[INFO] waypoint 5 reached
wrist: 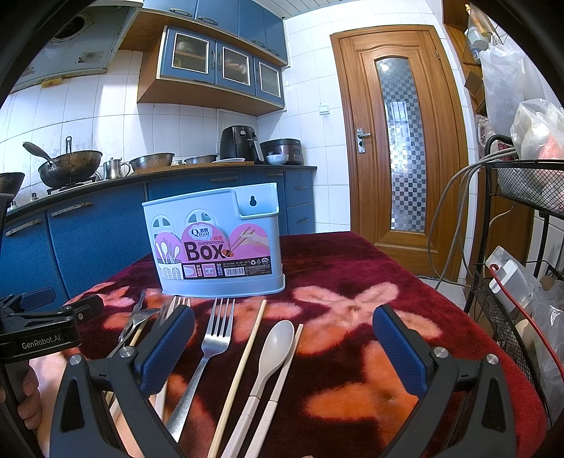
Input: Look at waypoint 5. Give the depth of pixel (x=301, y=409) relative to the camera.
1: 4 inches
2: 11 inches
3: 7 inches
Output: 1: 4 inches
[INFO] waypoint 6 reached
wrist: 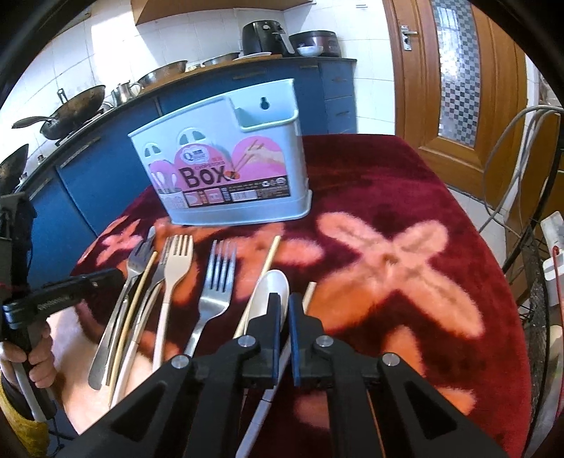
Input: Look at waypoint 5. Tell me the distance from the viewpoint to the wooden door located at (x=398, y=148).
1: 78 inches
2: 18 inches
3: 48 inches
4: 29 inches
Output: 3: 48 inches
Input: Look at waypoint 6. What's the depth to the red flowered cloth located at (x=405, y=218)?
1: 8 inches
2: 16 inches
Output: 1: 8 inches
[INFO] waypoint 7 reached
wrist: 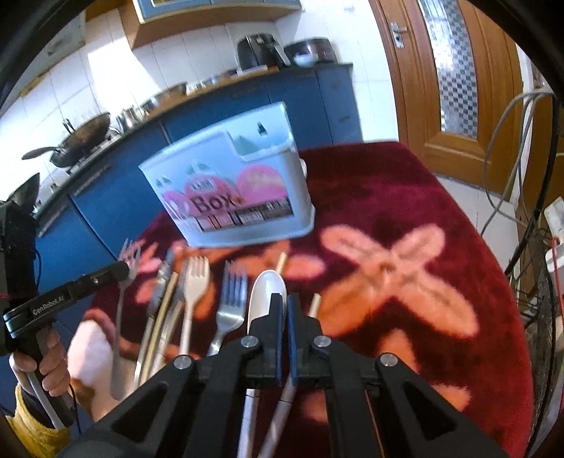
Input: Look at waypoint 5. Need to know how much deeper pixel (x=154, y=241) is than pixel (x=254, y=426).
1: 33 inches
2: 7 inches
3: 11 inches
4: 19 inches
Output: 2: 7 inches
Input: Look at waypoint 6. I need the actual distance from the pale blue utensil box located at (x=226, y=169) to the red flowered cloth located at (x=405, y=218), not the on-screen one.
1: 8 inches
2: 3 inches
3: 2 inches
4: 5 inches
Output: 1: 8 inches
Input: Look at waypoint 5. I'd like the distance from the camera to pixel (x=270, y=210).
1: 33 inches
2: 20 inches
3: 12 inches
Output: 3: 12 inches
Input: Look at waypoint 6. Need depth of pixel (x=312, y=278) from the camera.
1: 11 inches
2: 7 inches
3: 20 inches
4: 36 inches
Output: 2: 7 inches
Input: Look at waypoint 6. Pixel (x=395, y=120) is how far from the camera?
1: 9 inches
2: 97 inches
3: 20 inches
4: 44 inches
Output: 4: 44 inches
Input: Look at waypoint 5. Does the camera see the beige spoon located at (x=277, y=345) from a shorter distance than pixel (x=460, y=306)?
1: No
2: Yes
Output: 2: Yes
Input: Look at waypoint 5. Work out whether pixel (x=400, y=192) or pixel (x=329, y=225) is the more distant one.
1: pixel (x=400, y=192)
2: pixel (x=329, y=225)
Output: 2: pixel (x=329, y=225)
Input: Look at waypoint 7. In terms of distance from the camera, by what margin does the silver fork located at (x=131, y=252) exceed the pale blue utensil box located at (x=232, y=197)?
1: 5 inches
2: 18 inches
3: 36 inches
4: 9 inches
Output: 1: 5 inches
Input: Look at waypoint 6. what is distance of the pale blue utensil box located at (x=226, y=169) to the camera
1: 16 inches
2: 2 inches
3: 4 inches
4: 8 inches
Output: 4: 8 inches
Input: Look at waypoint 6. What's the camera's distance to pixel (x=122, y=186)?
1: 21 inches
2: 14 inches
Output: 1: 21 inches
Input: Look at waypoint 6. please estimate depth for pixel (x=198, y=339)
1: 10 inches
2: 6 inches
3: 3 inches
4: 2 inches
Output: 2: 6 inches
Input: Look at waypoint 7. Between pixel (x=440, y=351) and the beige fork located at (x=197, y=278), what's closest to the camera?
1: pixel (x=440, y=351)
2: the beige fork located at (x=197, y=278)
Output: 1: pixel (x=440, y=351)
